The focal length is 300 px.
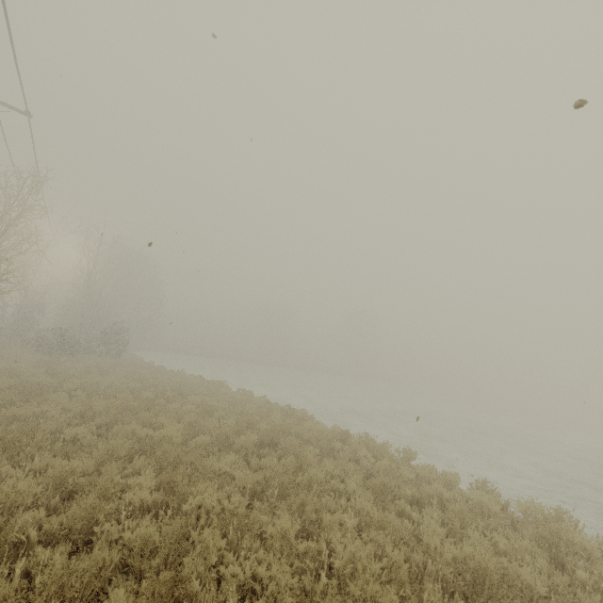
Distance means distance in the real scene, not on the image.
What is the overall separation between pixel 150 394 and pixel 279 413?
18.0 ft

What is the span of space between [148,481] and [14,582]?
2.24m

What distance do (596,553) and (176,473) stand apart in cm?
746

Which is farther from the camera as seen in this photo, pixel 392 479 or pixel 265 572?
pixel 392 479

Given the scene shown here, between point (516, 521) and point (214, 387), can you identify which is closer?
point (516, 521)

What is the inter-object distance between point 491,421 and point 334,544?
25.0 m

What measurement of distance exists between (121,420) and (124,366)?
46.6ft

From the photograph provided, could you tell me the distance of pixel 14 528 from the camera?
377cm

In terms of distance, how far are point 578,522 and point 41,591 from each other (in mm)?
8545

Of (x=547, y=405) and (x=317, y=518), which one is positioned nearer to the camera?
(x=317, y=518)

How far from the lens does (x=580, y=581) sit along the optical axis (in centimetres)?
466

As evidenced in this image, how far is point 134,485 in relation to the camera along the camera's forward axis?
212 inches

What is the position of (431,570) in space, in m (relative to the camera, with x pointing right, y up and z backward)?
(1.84, -3.80, -4.26)

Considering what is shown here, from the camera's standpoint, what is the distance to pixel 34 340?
25.2 metres

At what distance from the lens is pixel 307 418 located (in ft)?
42.9

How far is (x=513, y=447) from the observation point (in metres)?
15.5

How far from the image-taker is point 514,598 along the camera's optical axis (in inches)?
162

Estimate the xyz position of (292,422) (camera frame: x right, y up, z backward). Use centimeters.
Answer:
(-31, -424, -1057)

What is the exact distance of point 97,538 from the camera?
4.39 m

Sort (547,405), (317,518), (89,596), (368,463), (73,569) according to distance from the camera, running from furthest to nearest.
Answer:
1. (547,405)
2. (368,463)
3. (317,518)
4. (73,569)
5. (89,596)

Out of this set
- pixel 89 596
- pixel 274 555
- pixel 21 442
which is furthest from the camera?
pixel 21 442

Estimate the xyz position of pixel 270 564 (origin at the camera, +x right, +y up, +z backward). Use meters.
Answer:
(-0.40, -3.46, -3.96)
